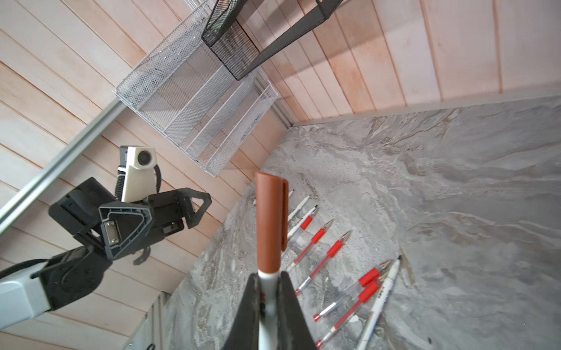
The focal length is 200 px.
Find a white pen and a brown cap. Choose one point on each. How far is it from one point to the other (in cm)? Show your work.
White pen: pixel (390, 278), depth ~ 26.3 cm
Brown cap: pixel (271, 186), depth ~ 7.6 cm
Gap across the image ~ 20.7 cm
Depth gap = 26.3 - 7.6 = 18.7 cm
Straight-line distance = sqrt(gap across the image**2 + depth gap**2) = sqrt(20.7**2 + 18.7**2) = 27.9 cm
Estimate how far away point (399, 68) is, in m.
0.418
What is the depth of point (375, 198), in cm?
35.0
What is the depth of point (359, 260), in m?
0.304
